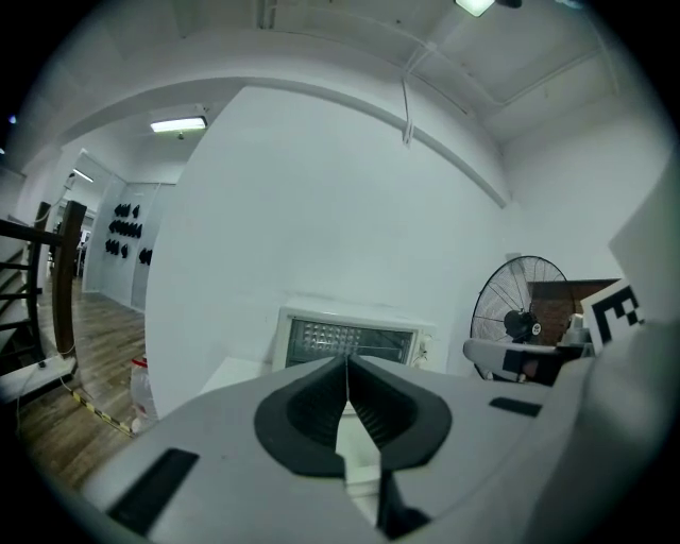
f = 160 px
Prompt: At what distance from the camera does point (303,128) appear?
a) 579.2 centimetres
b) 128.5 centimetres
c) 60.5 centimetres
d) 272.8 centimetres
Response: c

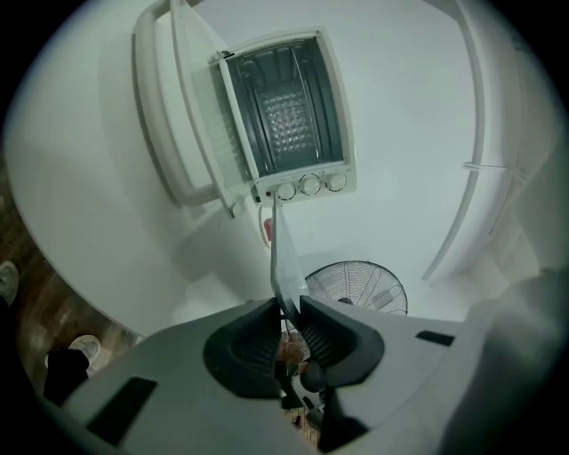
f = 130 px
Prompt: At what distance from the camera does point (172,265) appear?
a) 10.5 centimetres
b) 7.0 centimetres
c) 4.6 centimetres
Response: a

